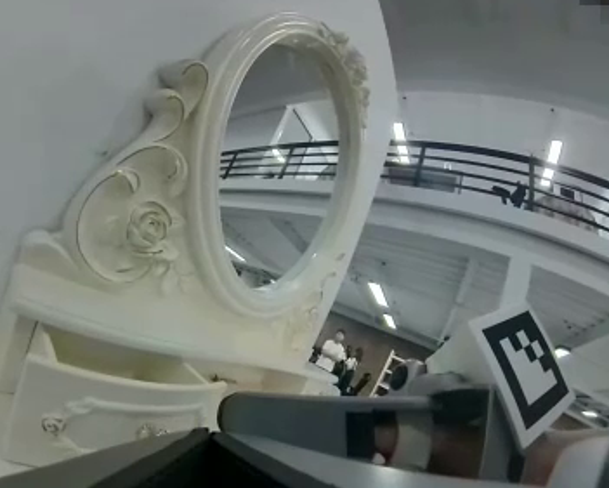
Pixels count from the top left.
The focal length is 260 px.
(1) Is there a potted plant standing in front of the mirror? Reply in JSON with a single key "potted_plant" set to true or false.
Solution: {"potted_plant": false}
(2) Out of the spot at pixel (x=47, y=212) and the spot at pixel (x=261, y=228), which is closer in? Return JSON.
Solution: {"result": "spot at pixel (x=47, y=212)"}
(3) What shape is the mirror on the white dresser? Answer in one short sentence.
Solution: The mirror is oval.
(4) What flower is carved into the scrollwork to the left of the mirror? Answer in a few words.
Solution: A rose
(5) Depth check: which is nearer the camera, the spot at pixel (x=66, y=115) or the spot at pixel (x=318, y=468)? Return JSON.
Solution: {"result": "spot at pixel (x=318, y=468)"}
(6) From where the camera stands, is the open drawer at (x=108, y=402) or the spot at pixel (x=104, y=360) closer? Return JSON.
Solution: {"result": "open drawer at (x=108, y=402)"}
